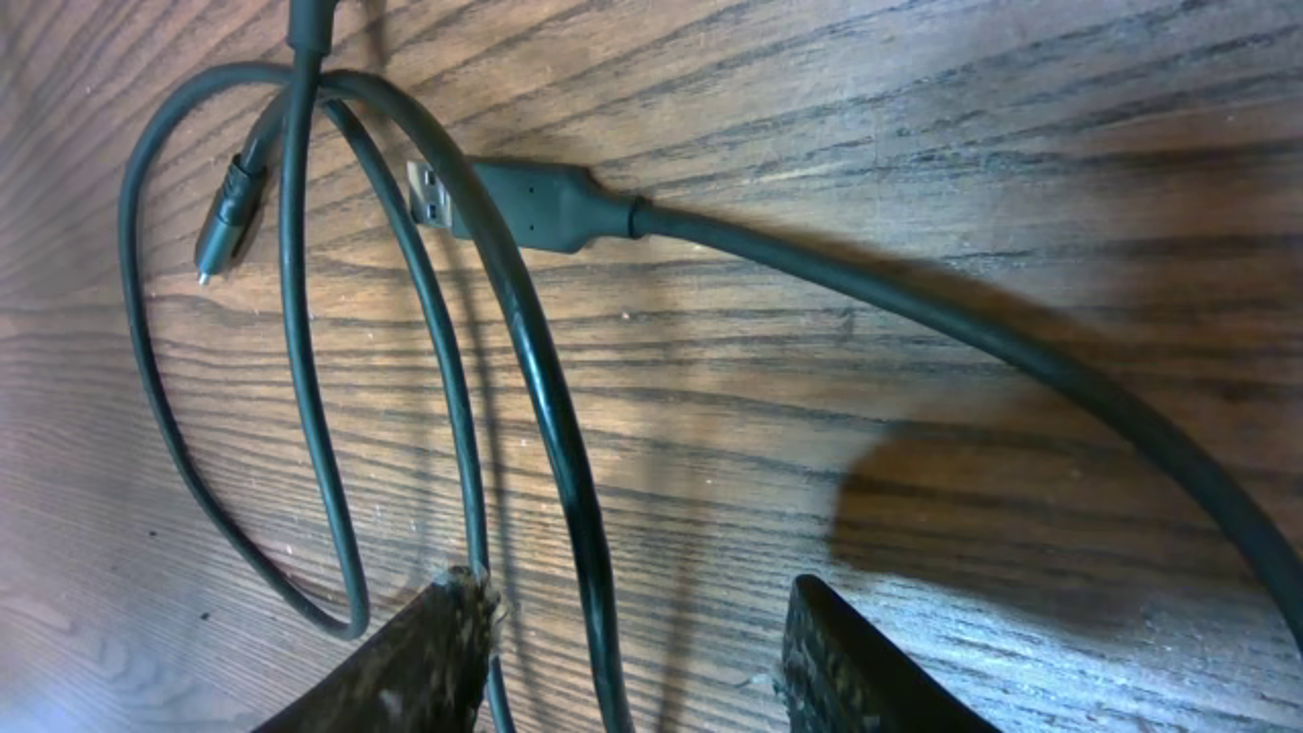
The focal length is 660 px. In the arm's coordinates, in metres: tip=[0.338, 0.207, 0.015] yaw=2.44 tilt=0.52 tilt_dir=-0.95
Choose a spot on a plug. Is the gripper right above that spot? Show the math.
Plug: at (237, 196)
Going straight down, the gripper lands at: (713, 526)
Error right in the picture: about -0.120 m
Error up in the picture: about 0.053 m
Picture right, in the arm's axes = (cos(yaw), sin(yaw)) = (cos(2.44), sin(2.44)) = (-0.764, 0.645)
Picture up, in the arm's axes = (-sin(yaw), cos(yaw)) = (-0.645, -0.764)
Move = error right * picture right + error up * picture up = -0.120 * (-0.764, 0.645) + 0.053 * (-0.645, -0.764) = (0.057, -0.118) m
New position = tip + move = (0.338, 0.207) + (0.057, -0.118) = (0.395, 0.089) m
Length of the move = sqrt(0.057^2 + (-0.118)^2) = 0.131 m
Lined up (within 0.02 m)? 0.131 >= 0.02, so no
